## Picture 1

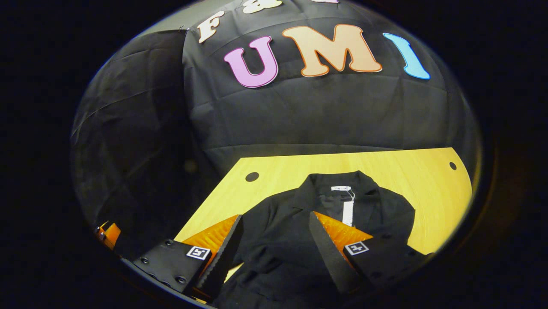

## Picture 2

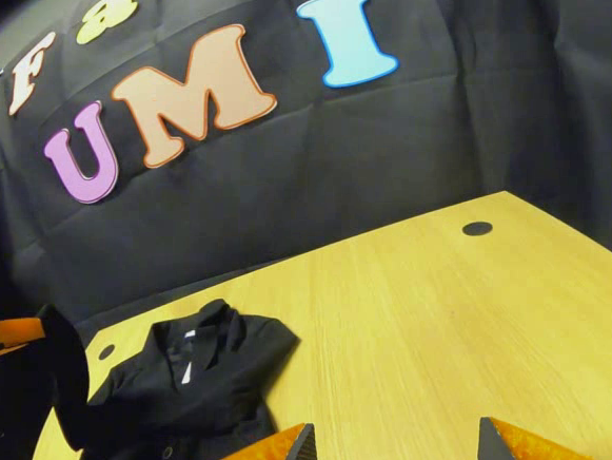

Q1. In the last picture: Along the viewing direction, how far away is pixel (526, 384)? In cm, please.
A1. 23.2 centimeters

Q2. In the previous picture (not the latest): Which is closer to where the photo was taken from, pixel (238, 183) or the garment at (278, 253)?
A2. the garment at (278, 253)

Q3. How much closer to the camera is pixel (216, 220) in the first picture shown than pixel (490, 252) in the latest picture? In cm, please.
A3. 9.5 centimeters

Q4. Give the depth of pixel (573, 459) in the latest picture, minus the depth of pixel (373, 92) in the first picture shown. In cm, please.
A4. -31.3 centimeters

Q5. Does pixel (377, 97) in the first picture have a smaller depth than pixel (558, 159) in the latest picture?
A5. yes

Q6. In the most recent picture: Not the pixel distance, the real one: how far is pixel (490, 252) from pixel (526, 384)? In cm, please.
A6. 27.7 centimeters

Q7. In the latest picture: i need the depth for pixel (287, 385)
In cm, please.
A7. 36.8 centimeters

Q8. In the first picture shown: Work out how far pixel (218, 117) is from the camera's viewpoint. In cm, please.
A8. 79.2 centimeters

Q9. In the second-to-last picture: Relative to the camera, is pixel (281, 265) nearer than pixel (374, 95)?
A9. yes

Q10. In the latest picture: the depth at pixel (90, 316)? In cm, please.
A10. 103.2 centimeters

